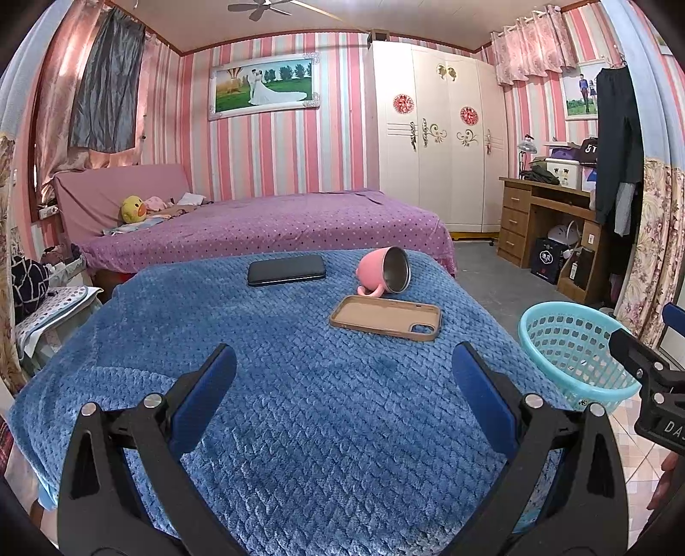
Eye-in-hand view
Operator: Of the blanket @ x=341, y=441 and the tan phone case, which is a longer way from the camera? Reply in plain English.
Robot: The tan phone case is more distant.
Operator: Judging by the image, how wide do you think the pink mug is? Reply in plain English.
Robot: Something like 67 mm.
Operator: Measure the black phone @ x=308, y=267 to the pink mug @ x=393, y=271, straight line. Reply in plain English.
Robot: Straight line: 167 mm.
